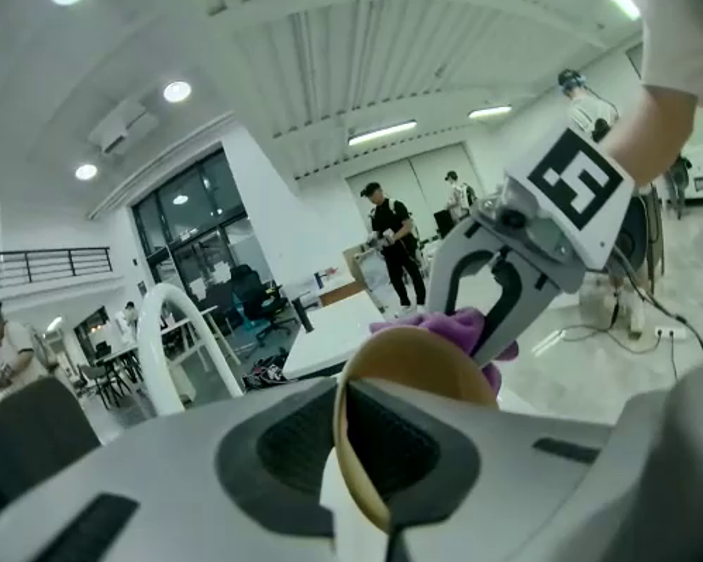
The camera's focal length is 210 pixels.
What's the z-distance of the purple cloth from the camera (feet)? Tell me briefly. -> Looks like 0.4 feet.
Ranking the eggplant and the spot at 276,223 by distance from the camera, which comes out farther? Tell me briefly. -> The camera can't see the eggplant from here.
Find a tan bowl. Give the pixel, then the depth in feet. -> 426,364, 0.5 feet
